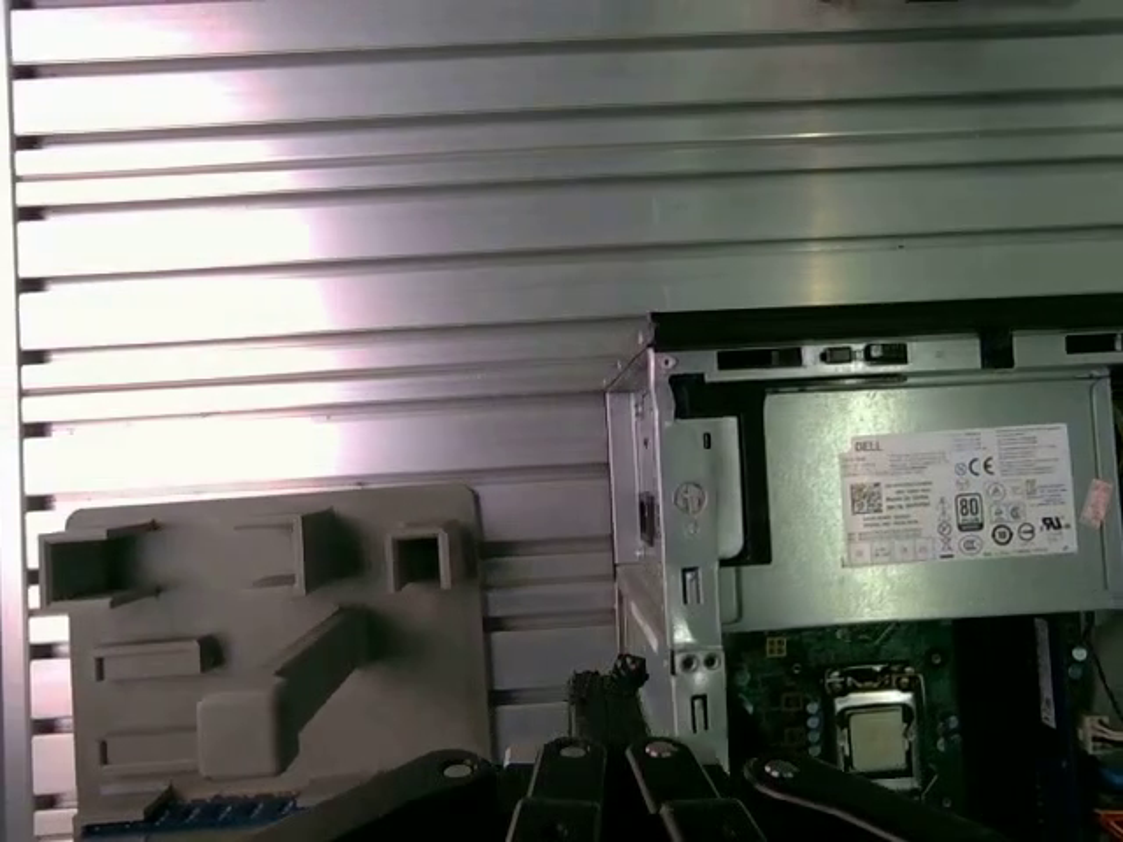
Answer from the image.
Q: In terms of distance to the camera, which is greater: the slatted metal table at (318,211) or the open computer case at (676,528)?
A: That's the slatted metal table.
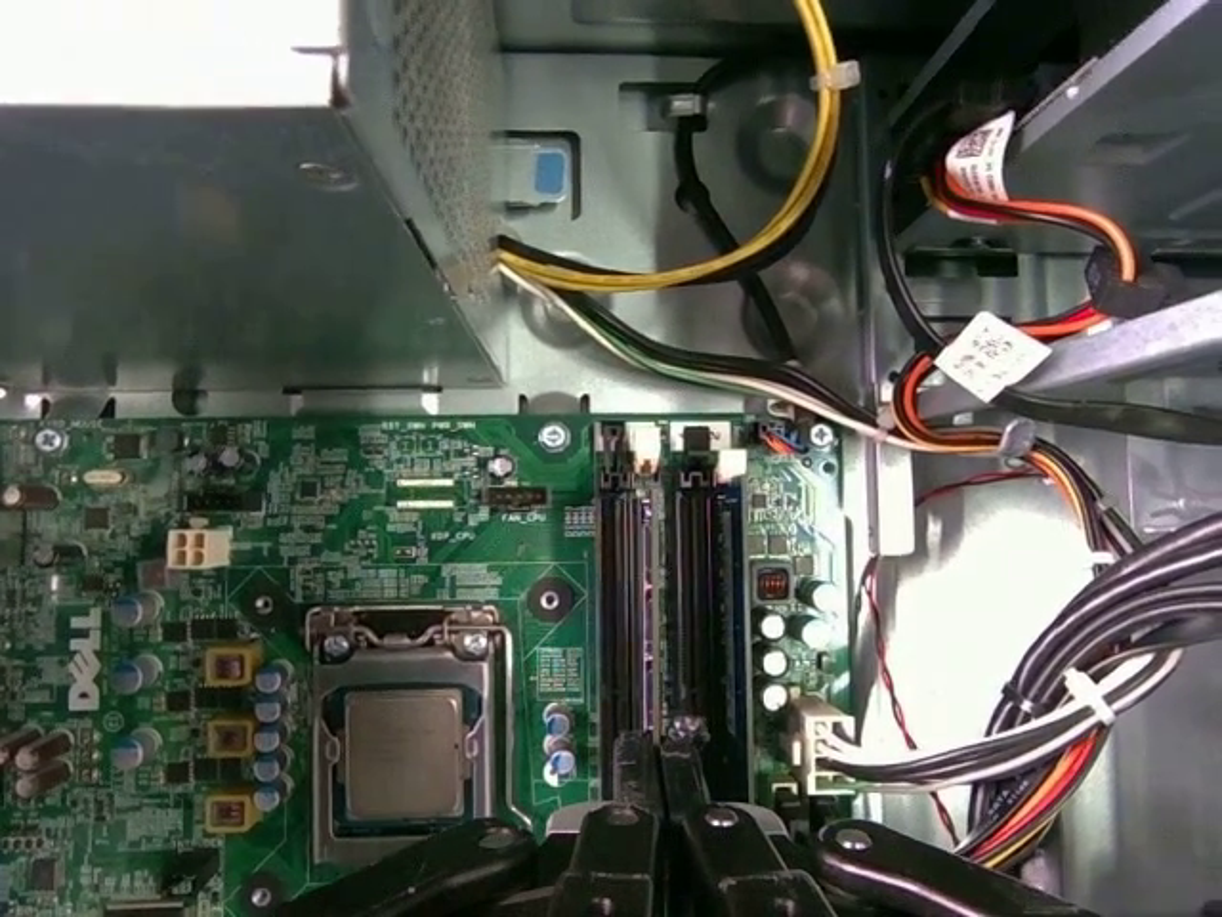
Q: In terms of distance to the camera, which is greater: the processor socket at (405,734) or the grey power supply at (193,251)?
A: That's the processor socket.
